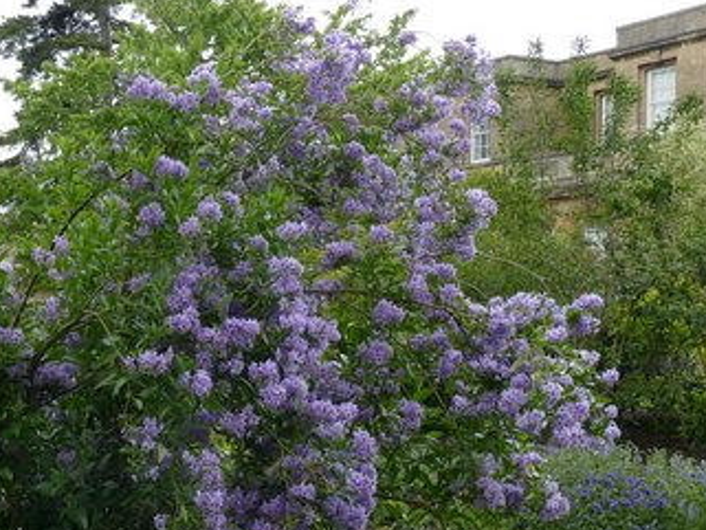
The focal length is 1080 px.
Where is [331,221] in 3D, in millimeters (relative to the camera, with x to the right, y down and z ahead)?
(-78, -146, 3684)

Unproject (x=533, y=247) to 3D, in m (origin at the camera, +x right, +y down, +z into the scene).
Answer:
(2.00, -0.18, 12.58)

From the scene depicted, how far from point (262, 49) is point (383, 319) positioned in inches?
59.8

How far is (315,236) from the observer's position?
3645mm

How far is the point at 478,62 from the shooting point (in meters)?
4.05

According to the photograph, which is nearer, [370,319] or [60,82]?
[370,319]

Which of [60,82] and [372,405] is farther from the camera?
[60,82]

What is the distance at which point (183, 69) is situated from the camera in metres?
4.04

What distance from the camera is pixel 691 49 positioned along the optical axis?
100 feet

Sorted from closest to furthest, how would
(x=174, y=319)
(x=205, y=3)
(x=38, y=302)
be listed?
(x=174, y=319) < (x=38, y=302) < (x=205, y=3)

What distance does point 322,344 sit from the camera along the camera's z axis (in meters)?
3.03

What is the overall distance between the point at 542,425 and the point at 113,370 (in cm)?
133

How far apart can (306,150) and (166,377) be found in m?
1.29

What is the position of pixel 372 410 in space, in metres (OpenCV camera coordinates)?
(0.06, 0.45, 3.33)

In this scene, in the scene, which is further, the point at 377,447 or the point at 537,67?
the point at 537,67

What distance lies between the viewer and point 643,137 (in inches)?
657

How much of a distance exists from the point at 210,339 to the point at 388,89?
5.25 feet

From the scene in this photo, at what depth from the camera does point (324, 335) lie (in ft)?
9.84

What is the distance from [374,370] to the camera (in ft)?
10.9

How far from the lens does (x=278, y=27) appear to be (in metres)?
4.19

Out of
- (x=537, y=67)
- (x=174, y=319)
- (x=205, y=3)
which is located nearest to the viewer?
(x=174, y=319)

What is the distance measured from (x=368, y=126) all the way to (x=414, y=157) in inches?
8.8

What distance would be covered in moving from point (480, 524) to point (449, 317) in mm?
771
